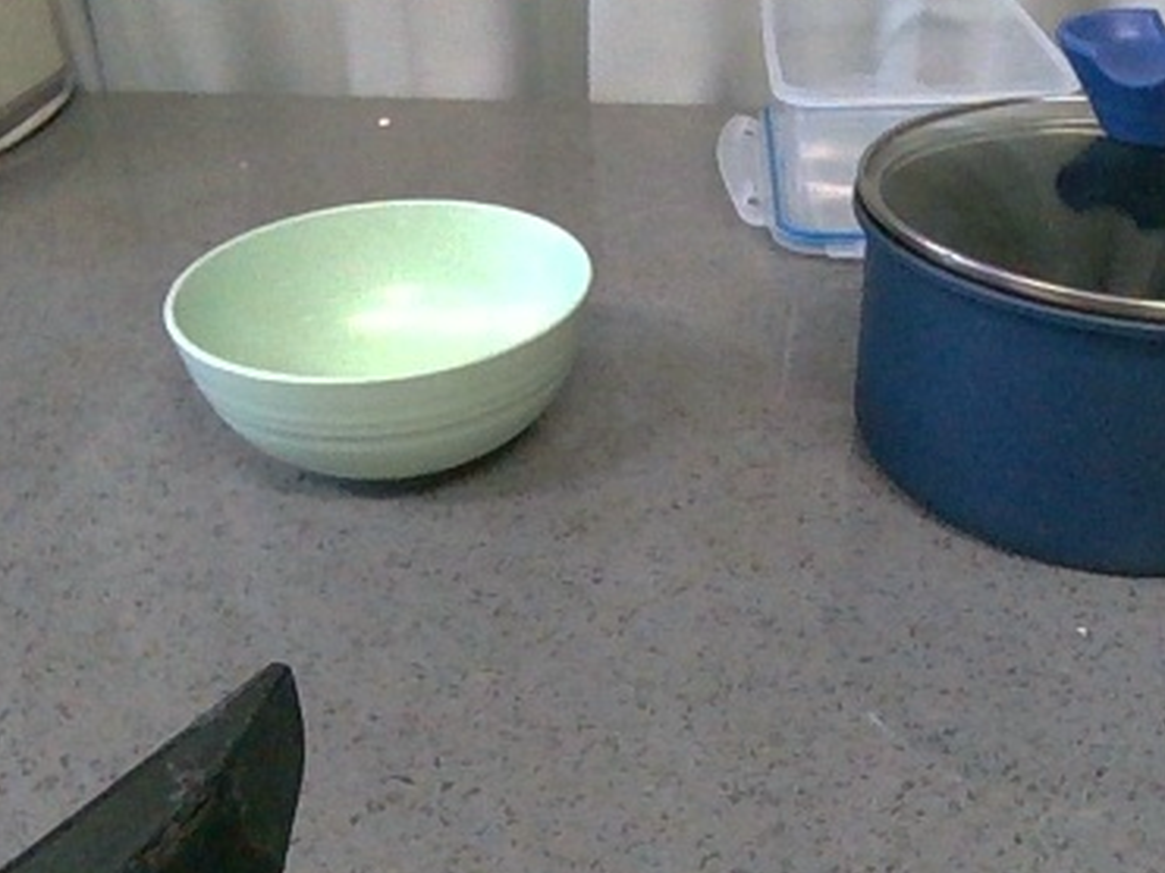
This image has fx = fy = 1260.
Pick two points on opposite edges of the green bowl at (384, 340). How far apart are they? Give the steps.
Physical size ≈ 12.3 cm
Edge pixels: (174, 340), (576, 340)
Size in the image = 576 - 174 = 402 px
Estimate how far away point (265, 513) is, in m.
0.387
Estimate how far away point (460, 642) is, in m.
0.336
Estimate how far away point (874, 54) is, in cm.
73.0
